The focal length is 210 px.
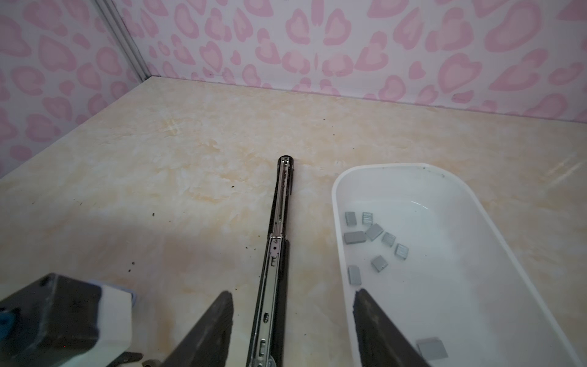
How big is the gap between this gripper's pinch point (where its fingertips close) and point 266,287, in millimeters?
151

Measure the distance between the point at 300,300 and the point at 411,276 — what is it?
13.6 centimetres

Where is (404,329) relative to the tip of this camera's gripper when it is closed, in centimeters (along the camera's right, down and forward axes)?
(12.1, 9.4, 12.4)

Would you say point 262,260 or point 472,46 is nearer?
point 262,260

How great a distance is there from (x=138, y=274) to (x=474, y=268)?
1.360 ft

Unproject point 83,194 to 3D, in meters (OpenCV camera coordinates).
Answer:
(-0.378, 0.019, 0.372)

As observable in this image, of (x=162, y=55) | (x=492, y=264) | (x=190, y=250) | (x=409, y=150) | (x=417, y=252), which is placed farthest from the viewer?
(x=162, y=55)

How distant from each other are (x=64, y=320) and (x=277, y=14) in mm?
565

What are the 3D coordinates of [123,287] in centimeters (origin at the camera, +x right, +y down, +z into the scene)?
(-22.0, 12.6, 26.8)

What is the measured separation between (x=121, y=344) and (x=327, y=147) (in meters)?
0.366

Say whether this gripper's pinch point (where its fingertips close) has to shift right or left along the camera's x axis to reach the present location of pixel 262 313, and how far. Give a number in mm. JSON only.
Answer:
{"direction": "left", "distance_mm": 29}

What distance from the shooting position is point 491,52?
1.285 feet

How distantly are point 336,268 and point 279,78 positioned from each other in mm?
490

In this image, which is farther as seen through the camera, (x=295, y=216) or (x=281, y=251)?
(x=295, y=216)

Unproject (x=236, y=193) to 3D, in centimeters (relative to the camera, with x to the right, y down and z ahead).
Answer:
(-9.3, 1.5, 34.9)

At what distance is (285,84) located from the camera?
1.879 ft

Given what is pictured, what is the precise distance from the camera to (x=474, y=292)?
0.743 feet

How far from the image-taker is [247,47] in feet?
1.768

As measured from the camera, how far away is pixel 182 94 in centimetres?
57.6

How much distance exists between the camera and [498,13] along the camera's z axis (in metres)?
0.356

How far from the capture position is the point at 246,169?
38.2 cm

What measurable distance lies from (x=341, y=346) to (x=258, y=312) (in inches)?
3.64

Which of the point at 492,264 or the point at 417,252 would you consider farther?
the point at 417,252

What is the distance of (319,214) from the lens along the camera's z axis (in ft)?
1.024

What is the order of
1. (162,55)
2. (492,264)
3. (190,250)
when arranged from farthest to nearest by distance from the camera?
1. (162,55)
2. (190,250)
3. (492,264)

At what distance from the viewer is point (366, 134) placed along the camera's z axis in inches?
16.48

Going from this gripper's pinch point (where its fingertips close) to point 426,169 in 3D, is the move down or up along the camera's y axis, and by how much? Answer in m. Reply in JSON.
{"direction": "up", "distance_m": 0.068}
